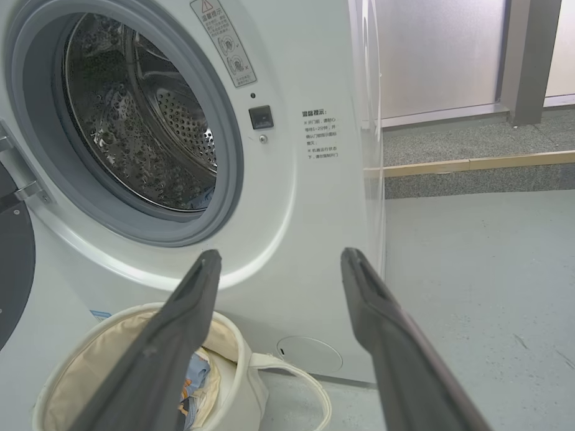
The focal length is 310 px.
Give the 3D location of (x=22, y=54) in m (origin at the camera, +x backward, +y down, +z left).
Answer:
(-0.335, -0.188, 0.310)

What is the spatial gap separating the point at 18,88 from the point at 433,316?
759 mm

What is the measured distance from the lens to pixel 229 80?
29.1 cm

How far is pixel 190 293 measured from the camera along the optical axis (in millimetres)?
87

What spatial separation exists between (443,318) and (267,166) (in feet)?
1.607

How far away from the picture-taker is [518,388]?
468 mm

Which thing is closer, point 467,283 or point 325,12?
point 325,12

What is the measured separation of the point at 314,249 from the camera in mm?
356

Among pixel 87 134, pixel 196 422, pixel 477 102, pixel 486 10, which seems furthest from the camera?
pixel 477 102

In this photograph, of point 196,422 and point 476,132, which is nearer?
point 196,422

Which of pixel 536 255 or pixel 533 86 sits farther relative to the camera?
pixel 533 86

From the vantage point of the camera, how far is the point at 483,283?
2.113 ft

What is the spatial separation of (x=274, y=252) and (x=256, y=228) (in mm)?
39

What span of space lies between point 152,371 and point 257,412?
41.6 cm

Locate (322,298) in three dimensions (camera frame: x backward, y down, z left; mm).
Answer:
(-401, 108, -45)

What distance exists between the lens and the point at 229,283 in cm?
44.3

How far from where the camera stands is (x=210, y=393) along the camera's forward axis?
1.460ft

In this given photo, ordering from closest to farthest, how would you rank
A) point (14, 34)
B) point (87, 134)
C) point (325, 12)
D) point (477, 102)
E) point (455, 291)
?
point (325, 12) → point (14, 34) → point (87, 134) → point (455, 291) → point (477, 102)

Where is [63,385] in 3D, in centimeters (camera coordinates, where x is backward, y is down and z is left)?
(-42.1, 24.4, 32.2)

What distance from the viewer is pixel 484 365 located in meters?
0.509

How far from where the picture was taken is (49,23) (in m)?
0.307

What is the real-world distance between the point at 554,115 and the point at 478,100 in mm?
222

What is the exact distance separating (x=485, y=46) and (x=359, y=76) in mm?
959
